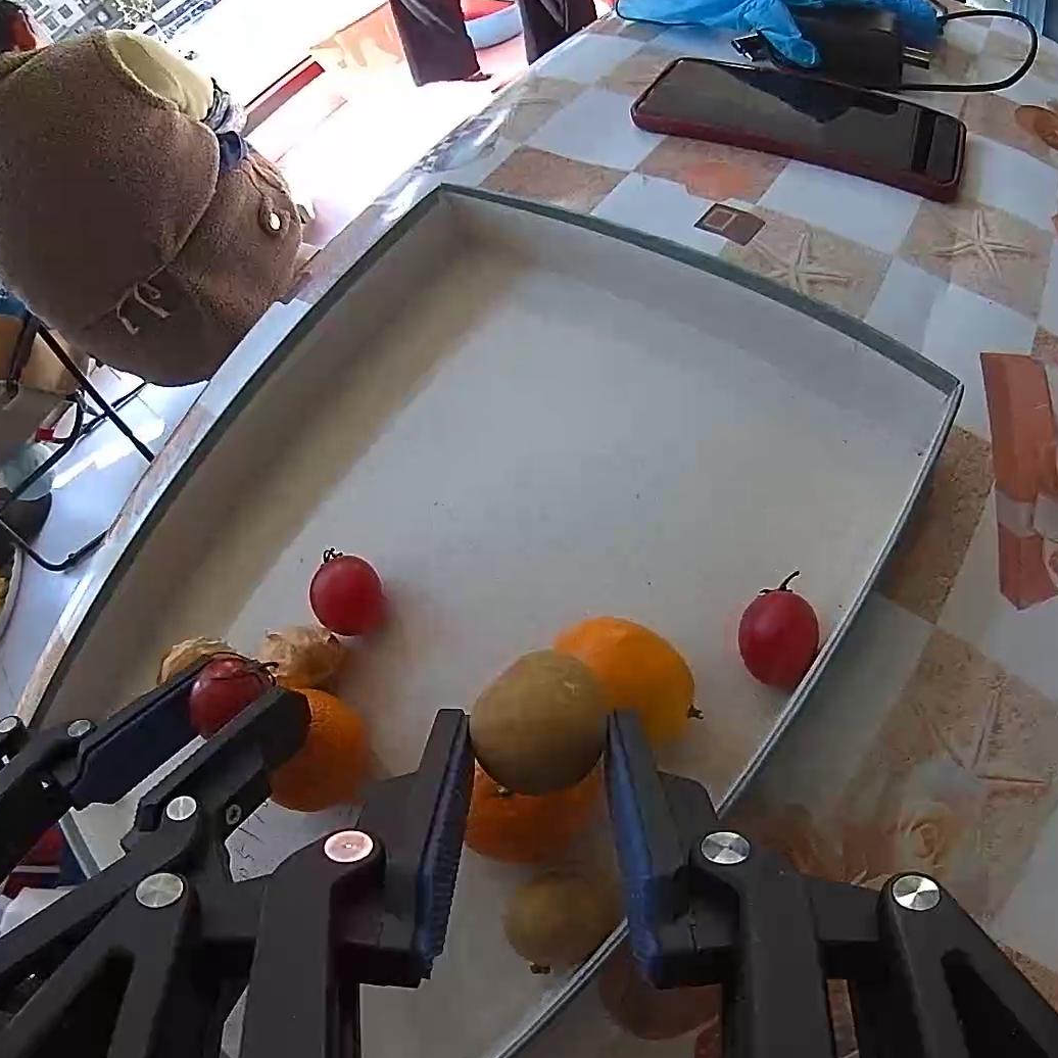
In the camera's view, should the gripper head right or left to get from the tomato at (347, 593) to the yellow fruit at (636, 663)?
right
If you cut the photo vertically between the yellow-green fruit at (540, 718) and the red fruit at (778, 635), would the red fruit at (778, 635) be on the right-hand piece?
yes
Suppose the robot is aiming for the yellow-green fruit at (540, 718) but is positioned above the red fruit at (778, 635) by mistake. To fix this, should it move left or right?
left
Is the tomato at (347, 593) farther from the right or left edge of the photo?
right
